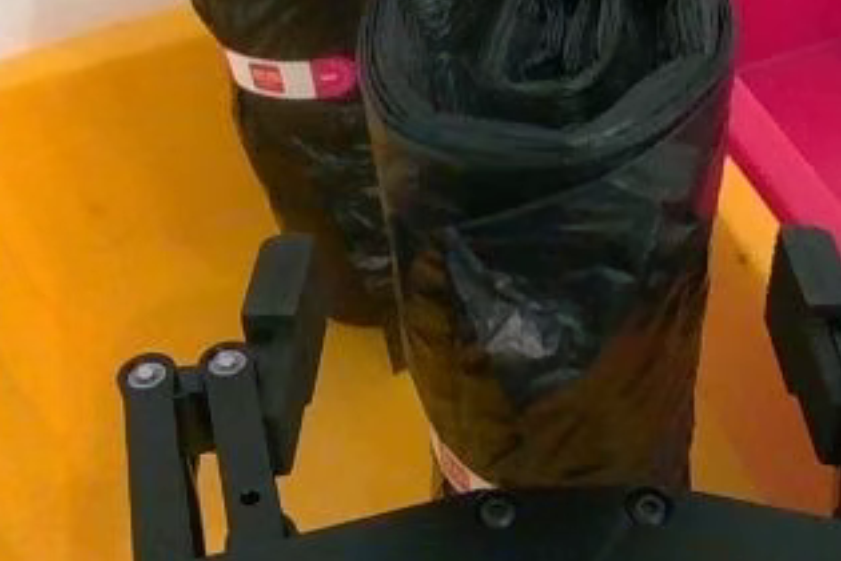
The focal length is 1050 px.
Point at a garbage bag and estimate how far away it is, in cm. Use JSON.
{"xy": [553, 191], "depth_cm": 10.2}
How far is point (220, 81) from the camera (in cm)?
29.0
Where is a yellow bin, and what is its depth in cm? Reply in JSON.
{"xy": [12, 327], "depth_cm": 26.4}
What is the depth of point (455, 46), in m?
0.12
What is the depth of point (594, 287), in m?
0.11
